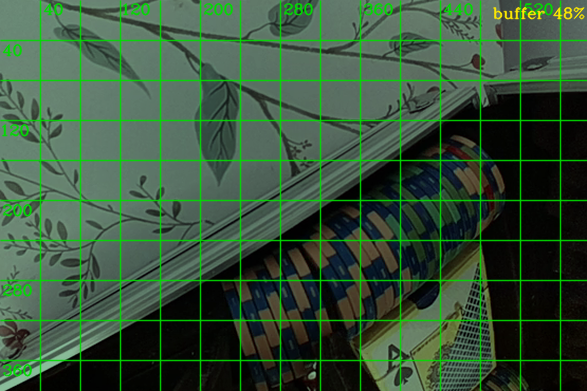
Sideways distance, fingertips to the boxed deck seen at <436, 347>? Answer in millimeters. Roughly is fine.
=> 68 mm right
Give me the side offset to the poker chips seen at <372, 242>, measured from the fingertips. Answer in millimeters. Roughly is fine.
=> 28 mm right
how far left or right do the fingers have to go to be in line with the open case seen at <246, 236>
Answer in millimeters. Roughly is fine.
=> 7 mm left
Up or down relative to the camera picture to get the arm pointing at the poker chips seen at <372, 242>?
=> up
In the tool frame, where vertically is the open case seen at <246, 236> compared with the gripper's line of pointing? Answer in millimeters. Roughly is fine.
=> 27 mm up
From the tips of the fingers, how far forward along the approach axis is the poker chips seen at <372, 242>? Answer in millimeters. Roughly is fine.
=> 17 mm
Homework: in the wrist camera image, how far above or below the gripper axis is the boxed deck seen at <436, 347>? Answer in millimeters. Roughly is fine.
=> 33 mm down
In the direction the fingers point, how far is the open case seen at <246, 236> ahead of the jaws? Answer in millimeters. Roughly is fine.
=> 19 mm
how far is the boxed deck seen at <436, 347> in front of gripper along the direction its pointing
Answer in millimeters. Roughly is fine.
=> 18 mm
